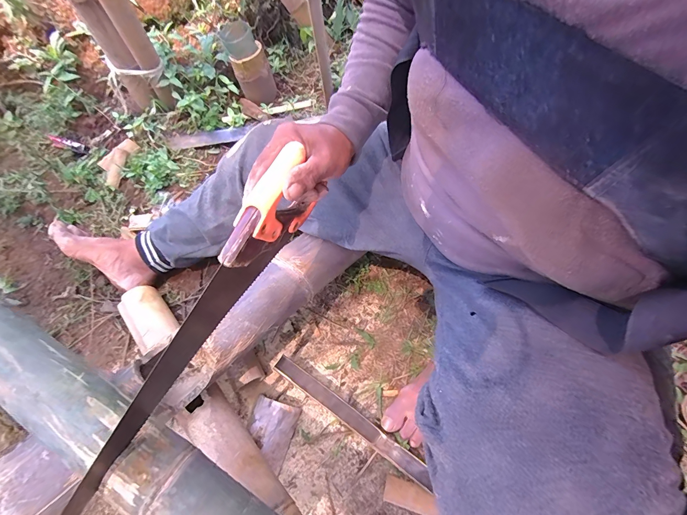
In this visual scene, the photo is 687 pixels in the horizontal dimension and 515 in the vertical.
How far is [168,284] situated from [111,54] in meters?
0.54

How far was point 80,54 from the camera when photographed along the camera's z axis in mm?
895

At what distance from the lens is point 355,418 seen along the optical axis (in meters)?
0.53

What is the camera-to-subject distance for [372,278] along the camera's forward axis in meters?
0.65

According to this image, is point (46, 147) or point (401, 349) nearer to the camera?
point (401, 349)

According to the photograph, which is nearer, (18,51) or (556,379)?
(556,379)

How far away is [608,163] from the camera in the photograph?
0.15 metres

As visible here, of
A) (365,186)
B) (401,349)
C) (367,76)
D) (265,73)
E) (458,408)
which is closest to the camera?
(458,408)

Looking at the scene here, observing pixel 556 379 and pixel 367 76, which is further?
pixel 367 76

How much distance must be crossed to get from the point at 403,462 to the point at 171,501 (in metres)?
0.33

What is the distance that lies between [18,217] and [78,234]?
273 millimetres

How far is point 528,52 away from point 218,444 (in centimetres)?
53.7

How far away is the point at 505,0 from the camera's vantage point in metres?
0.17

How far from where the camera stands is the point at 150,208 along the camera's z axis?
2.511 feet

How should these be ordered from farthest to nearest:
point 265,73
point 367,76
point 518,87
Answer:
point 265,73
point 367,76
point 518,87

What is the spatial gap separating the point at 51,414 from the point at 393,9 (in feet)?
1.86

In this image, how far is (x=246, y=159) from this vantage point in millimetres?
522

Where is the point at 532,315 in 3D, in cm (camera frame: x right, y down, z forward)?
(14.8, 4.6, 25.6)

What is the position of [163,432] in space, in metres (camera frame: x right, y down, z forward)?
(-0.194, 0.189, 0.353)

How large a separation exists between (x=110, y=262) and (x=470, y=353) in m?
0.68

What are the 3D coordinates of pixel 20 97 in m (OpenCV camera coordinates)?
(-0.865, -0.430, 0.874)

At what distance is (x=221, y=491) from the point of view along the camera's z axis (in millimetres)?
326

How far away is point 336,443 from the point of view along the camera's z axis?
21.32 inches
